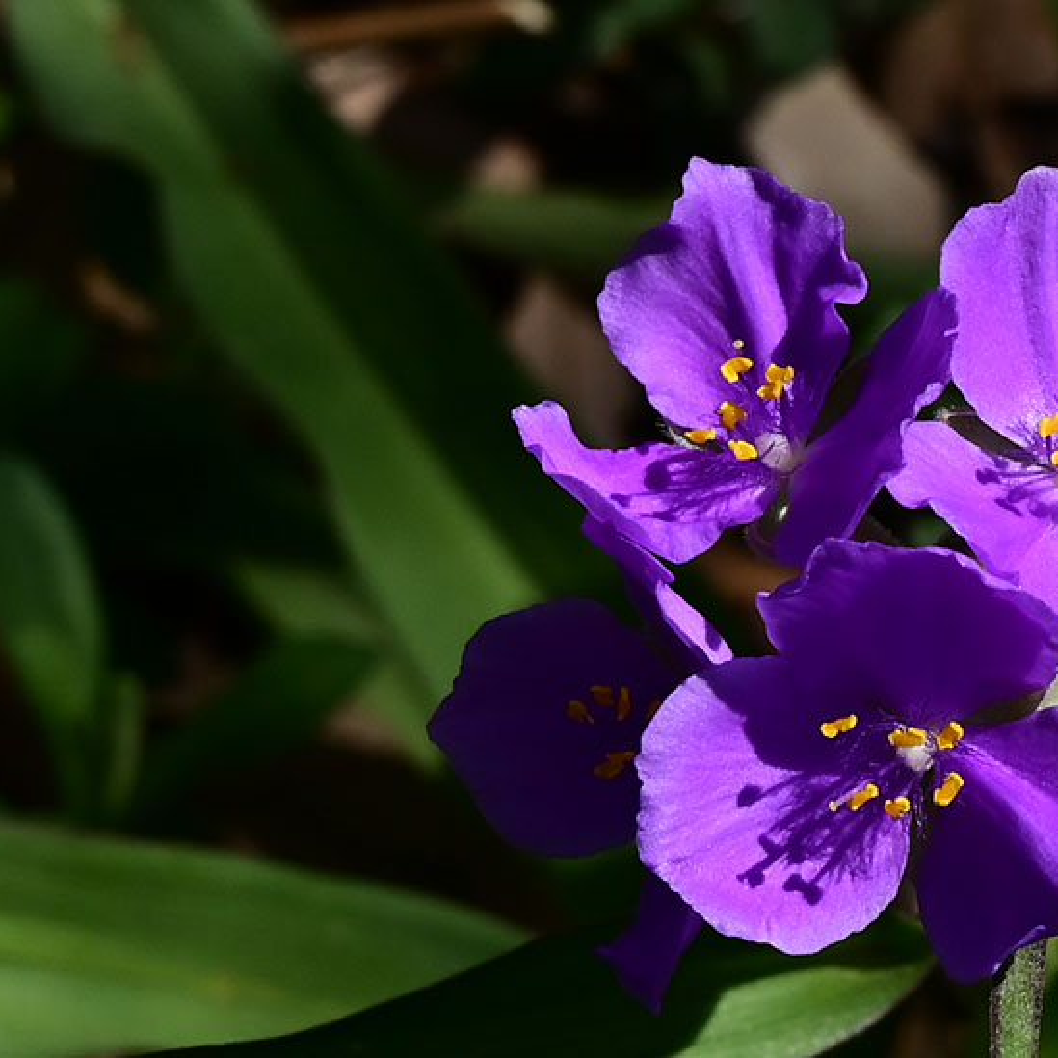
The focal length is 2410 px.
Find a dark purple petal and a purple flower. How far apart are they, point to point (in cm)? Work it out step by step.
Dark purple petal: at (914, 629), depth ≈ 15.2 cm
Purple flower: at (891, 767), depth ≈ 16.2 cm
Difference in the image plane ≈ 1.0 cm
Depth difference = 16.2 − 15.2 = 1.0 cm
Straight-line distance = √(difference in the image plane² + depth difference²) = √(1.0² + 1.0²) = 1.4 cm
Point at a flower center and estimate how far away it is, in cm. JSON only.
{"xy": [908, 756], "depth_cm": 16.1}
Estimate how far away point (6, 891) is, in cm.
19.6
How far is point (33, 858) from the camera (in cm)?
19.7
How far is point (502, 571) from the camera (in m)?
0.227
